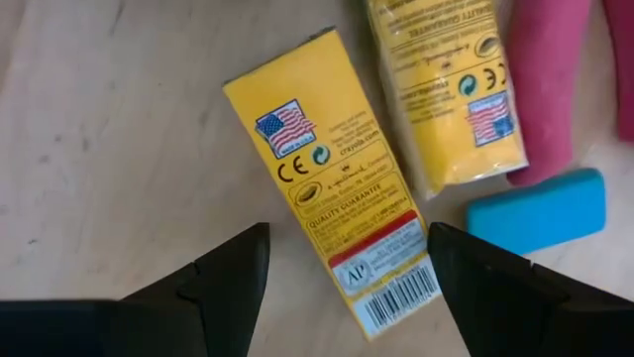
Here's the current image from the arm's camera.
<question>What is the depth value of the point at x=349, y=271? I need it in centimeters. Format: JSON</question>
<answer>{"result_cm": 10.4}</answer>
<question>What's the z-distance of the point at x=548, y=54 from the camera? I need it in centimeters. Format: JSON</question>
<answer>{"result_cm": 9.7}</answer>
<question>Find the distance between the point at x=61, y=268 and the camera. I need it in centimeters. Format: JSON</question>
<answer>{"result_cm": 10.7}</answer>
